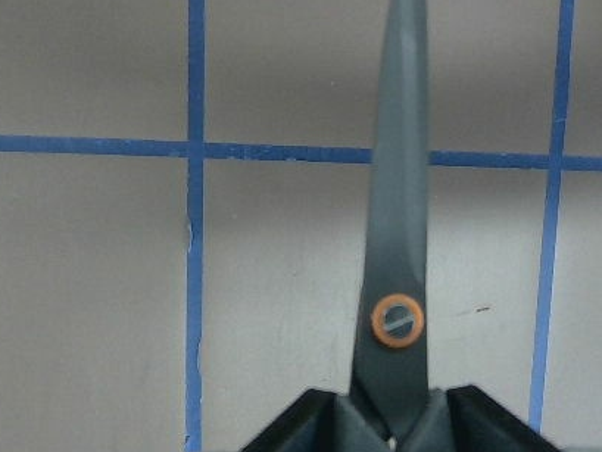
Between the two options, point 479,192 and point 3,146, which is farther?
point 479,192

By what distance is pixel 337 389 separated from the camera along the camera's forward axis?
46.1 cm

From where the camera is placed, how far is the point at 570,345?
0.475 m

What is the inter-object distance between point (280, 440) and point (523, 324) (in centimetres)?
39.1

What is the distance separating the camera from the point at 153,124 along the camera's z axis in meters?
0.428

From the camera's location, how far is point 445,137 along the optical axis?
0.448 m

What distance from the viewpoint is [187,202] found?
0.436 metres

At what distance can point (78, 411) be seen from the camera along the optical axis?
445 mm

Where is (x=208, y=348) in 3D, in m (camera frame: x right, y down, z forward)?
(-0.060, 0.080, 0.448)

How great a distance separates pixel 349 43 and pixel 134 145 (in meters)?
0.150

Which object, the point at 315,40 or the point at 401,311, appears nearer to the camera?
the point at 401,311

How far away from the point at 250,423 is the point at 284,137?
0.190 meters

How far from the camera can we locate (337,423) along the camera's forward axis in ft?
0.416

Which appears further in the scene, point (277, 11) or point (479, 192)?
point (479, 192)

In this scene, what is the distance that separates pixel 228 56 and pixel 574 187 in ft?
0.818

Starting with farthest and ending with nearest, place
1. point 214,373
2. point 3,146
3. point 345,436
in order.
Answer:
point 214,373
point 3,146
point 345,436

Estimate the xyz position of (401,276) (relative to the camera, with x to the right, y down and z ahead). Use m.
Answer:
(0.020, 0.010, 0.132)

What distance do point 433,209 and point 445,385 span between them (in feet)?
0.402

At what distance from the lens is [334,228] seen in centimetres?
44.8

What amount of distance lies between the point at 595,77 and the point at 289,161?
0.711 ft

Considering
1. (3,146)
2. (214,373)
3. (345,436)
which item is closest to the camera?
(345,436)

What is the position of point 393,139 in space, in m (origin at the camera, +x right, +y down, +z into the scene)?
(0.019, -0.018, 0.137)

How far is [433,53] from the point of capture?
1.443 ft
